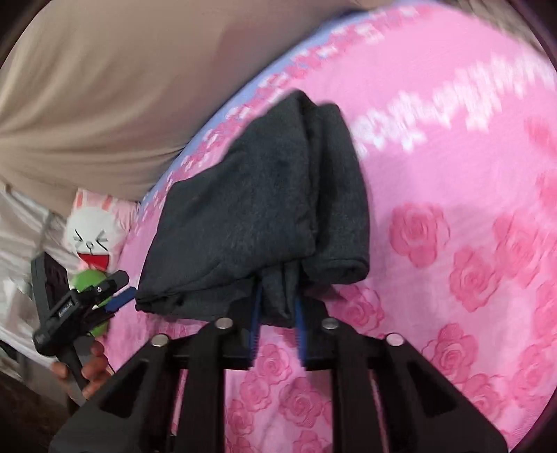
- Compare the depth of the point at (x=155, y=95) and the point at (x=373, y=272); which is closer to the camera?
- The point at (x=373, y=272) is closer.
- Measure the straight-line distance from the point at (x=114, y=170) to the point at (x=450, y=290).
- approx 857 mm
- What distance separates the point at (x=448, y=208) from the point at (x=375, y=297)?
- Roughly 71 mm in a straight line.
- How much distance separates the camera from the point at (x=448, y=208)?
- 99 mm.
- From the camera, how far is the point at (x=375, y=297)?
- I'd estimate 111 mm.
